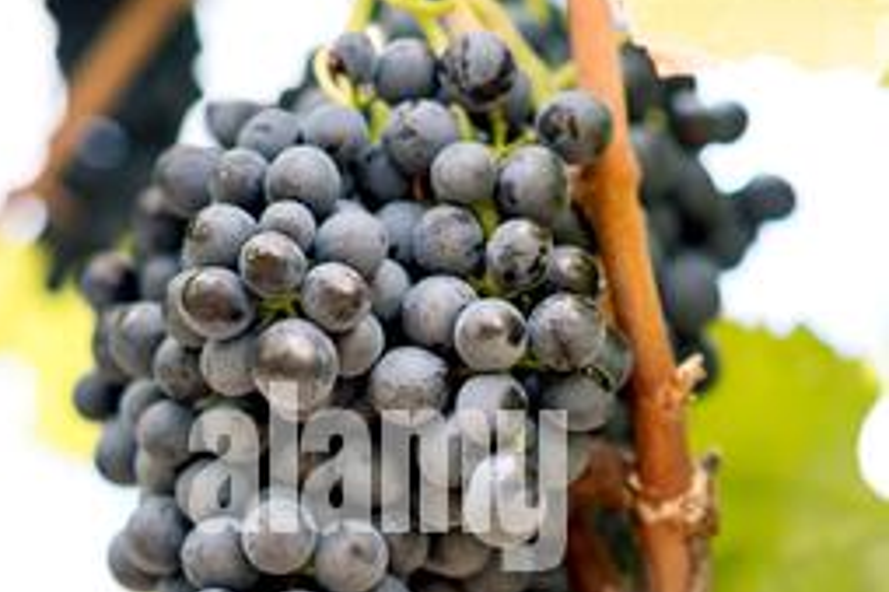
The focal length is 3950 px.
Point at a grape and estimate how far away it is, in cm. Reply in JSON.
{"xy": [295, 366], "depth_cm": 60.1}
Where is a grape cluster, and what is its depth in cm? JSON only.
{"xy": [309, 558], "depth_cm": 60.9}
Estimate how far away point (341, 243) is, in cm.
60.6
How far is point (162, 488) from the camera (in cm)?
63.8
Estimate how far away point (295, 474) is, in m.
0.62
